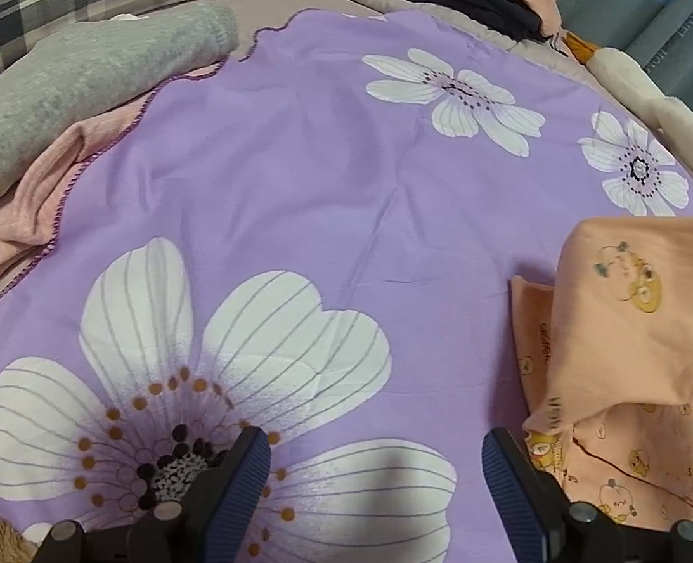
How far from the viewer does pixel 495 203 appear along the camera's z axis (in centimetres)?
31.6

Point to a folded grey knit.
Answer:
[63,92]

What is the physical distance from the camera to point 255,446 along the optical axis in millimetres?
101

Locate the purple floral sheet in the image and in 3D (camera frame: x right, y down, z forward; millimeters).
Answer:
(317, 187), at (-20, -62, 254)

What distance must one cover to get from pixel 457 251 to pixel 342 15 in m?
0.382

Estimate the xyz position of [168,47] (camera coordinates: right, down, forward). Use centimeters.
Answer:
(-12.3, -16.3, 21.2)

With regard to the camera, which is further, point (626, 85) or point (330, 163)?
point (626, 85)

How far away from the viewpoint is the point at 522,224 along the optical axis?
1.022ft

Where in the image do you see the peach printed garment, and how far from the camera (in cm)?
[678,327], 15.8 cm

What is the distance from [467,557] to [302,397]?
0.112 m

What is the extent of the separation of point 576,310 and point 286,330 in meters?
0.151

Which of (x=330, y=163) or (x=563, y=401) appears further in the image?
(x=330, y=163)

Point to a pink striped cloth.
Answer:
[19, 213]

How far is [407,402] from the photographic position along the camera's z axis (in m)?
0.185

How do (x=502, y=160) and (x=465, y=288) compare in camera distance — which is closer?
(x=465, y=288)

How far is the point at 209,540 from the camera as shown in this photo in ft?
0.212

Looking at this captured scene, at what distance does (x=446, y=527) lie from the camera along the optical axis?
0.495 ft

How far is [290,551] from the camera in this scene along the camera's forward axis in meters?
0.131

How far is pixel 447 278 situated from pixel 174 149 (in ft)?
0.648

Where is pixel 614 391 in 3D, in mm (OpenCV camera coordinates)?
(134, 52, 157)

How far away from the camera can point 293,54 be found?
1.210 feet
